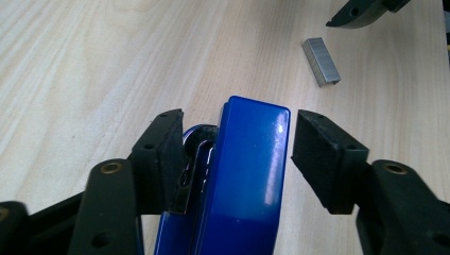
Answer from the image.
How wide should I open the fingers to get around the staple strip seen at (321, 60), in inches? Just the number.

0.6

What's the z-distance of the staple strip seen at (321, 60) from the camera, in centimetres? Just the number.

15.9

